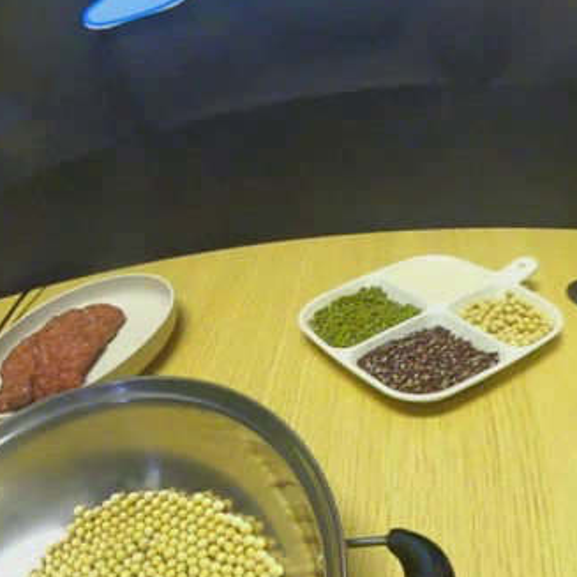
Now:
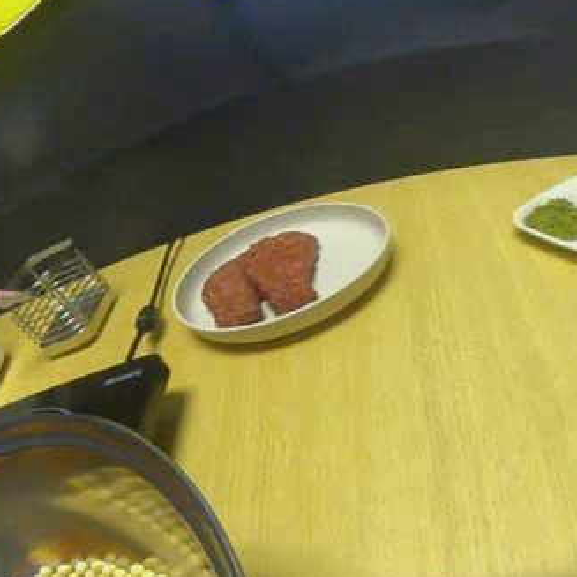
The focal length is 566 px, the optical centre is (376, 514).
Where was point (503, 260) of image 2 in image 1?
[273, 363]
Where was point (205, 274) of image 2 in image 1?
[14, 342]
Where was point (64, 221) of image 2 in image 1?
out of view
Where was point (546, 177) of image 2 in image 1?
[388, 255]
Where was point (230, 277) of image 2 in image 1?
[28, 350]
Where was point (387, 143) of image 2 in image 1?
[241, 204]
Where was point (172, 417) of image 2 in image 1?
out of view
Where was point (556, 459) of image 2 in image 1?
out of view
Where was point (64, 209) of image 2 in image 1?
out of view
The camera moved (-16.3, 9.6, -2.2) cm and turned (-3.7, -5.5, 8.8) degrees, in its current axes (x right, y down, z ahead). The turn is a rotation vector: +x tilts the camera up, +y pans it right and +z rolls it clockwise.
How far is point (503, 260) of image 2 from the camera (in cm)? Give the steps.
Match in image 1: (273, 363)
Lens distortion: too large to triangulate
Depth ≈ 41.5 cm
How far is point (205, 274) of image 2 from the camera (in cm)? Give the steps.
Match in image 1: (14, 342)
Lens distortion: too large to triangulate
Depth ≈ 48.8 cm
